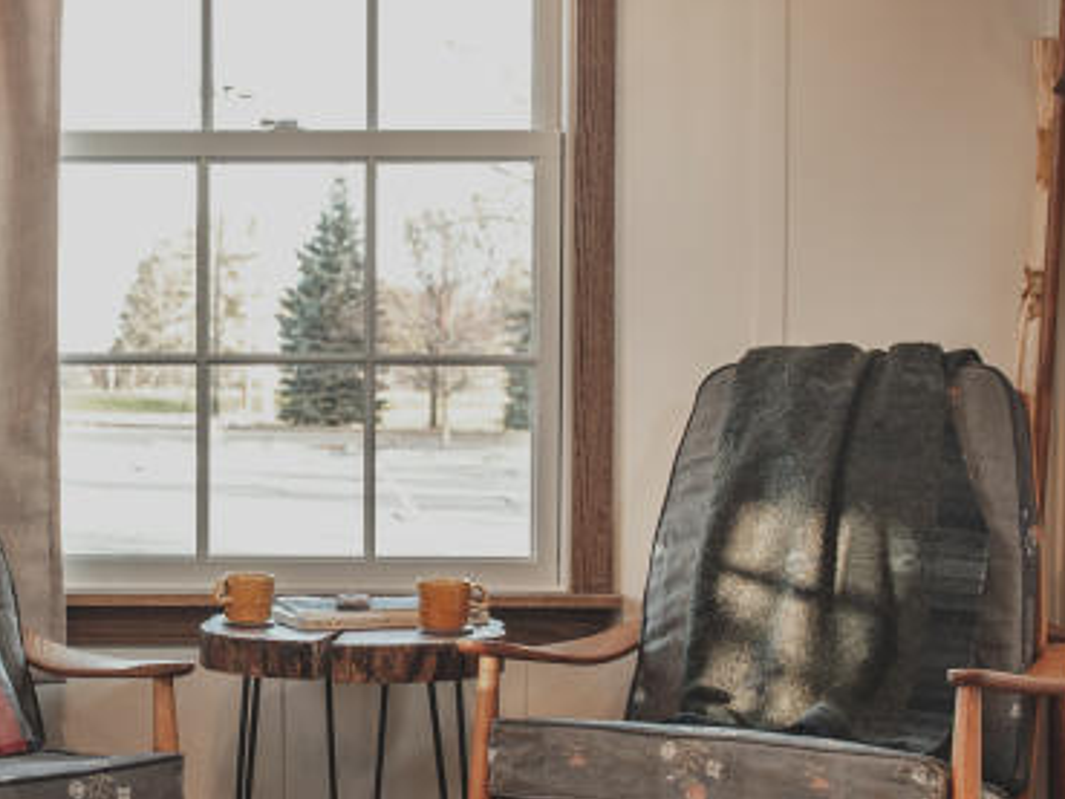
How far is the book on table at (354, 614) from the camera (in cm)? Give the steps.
Edge pixels: (273, 615), (418, 615)
Actual size ~ 23.4 cm
Apparent size = 418 - 273 = 145 px
Focal length ~ 2100 px
Distance from the camera = focal length * actual size / apparent size = 2100 * 23.4 / 145 = 338.9 cm
